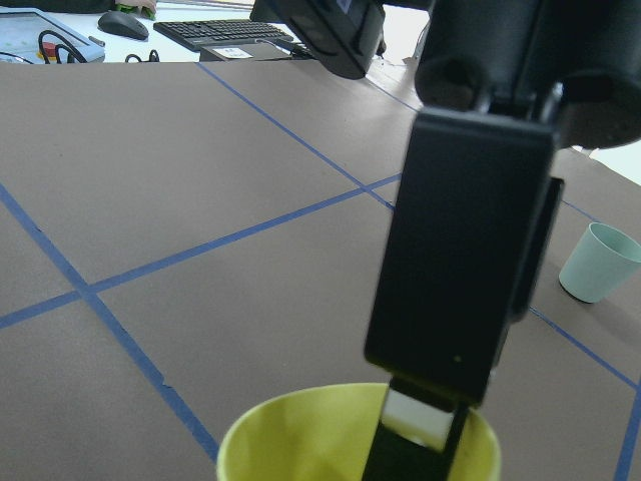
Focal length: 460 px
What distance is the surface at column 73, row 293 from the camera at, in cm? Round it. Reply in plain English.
The camera is separated from the surface at column 73, row 293 by 36 centimetres.
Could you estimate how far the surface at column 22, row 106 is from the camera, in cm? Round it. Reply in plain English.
The z-distance from the camera to the surface at column 22, row 106 is 53 centimetres.
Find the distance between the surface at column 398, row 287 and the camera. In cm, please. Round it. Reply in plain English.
Relative to the camera, the surface at column 398, row 287 sits at a depth of 10 centimetres.
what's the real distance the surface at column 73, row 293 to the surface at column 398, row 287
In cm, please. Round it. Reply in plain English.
The real-world distance between the surface at column 73, row 293 and the surface at column 398, row 287 is approximately 33 centimetres.
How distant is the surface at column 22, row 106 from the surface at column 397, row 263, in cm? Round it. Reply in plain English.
Measured point to point, the surface at column 397, row 263 and the surface at column 22, row 106 are 58 centimetres apart.
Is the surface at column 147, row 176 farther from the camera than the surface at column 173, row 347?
yep
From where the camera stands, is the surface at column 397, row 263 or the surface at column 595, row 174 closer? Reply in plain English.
Comparing how far the surface at column 397, row 263 and the surface at column 595, row 174 are from the camera, the nearer is the surface at column 397, row 263.
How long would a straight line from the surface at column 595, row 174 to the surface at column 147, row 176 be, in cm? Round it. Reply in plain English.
The direct distance between the surface at column 595, row 174 and the surface at column 147, row 176 works out to 98 centimetres.
